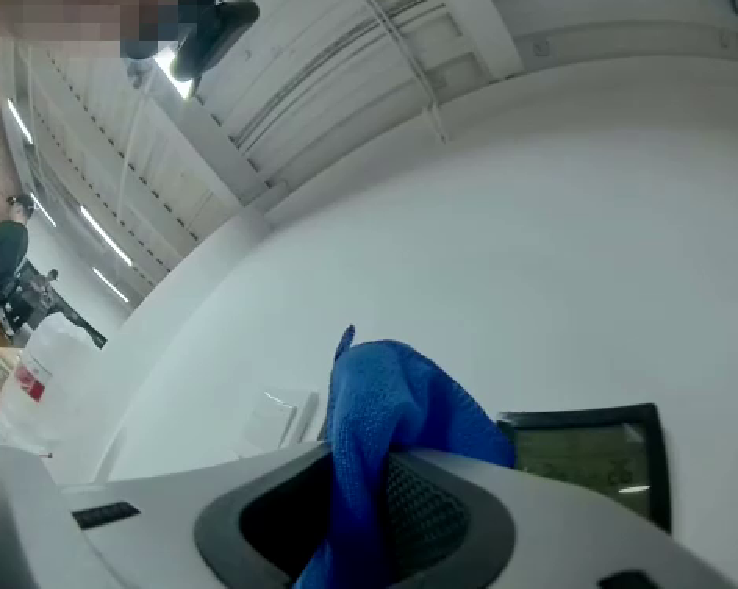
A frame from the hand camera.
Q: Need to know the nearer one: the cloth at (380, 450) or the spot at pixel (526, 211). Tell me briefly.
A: The cloth at (380, 450), I think.
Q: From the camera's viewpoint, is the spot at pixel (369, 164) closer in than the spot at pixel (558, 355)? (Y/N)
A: N
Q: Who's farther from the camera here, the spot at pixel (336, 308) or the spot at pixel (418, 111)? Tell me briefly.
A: The spot at pixel (418, 111) is the farther one.
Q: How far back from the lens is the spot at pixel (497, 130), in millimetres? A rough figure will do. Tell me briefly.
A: About 599 millimetres from the camera.
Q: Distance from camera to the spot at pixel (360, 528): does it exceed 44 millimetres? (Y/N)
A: Y
